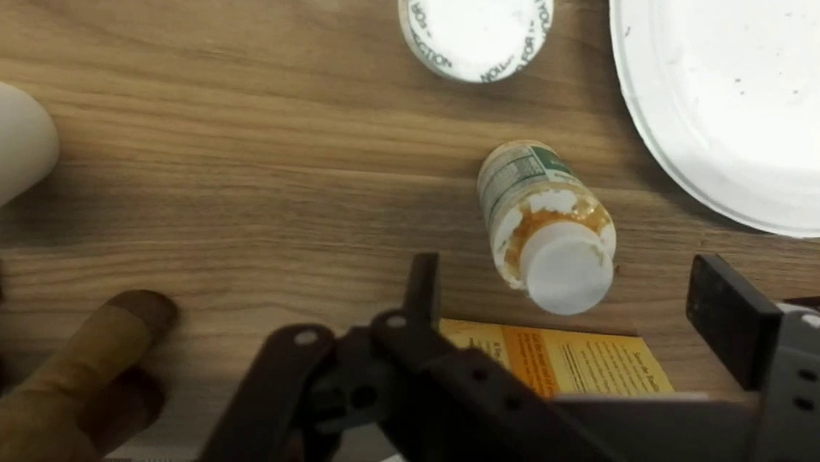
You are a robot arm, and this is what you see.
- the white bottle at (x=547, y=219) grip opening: 3.9 cm.
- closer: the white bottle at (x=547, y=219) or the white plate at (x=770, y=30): The white bottle.
